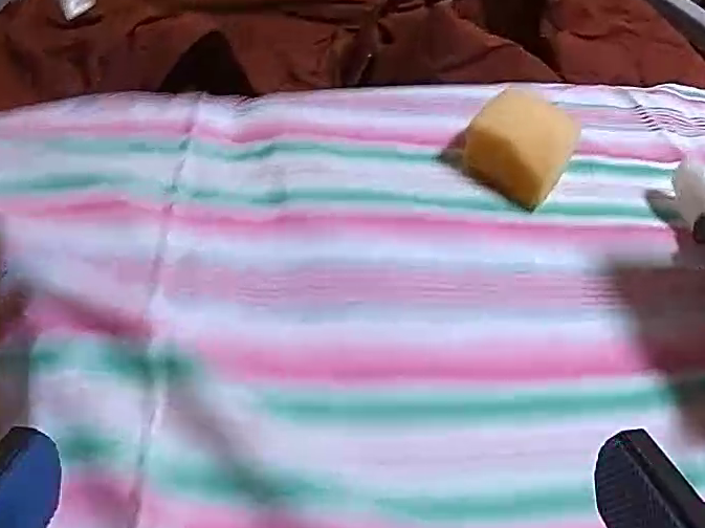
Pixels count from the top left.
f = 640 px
Question: If this photo were rotated 90 degrees counterclockwise, would the sponge end up nearer the bottom or top?
Answer: top

Question: For a grab at the centre of this view, which way should the robot correct to get the sponge, left or right?
Answer: right

